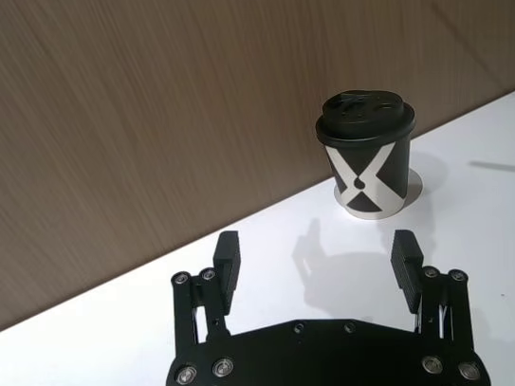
range to the cup at column 367, row 159:
31 centimeters
the cup at column 367, row 159 width, estimated:
7 centimeters
the cup at column 367, row 159 maximum length:
12 centimeters
